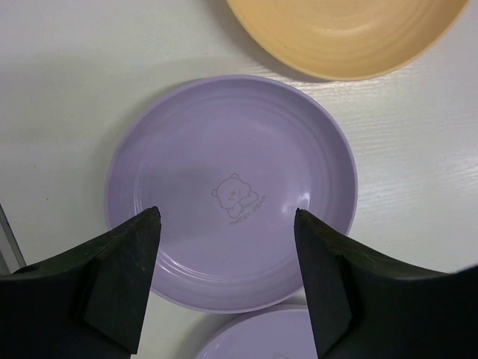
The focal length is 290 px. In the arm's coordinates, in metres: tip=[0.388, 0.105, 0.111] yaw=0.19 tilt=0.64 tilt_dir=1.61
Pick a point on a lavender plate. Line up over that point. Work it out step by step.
Lavender plate: at (231, 152)
Where the gripper would land: (220, 175)
Offset right in the picture ≈ 0.010 m
Offset up in the picture ≈ 0.019 m
Picture right, in the arm's axes = (cos(yaw), sin(yaw)) = (cos(0.19), sin(0.19)) = (0.982, 0.189)
Picture up, in the arm's axes = (-sin(yaw), cos(yaw)) = (-0.189, 0.982)
Move = offset right × picture right + offset up × picture up = 0.010 × (0.982, 0.189) + 0.019 × (-0.189, 0.982) = (0.006, 0.021) m
New position = tip + move = (0.388, 0.105) + (0.006, 0.021) = (0.394, 0.126) m
Length of the move = √(0.006² + 0.021²) = 0.022 m
Lined up to begin with (within 0.02 m)? 0.022 ≥ 0.02, so no
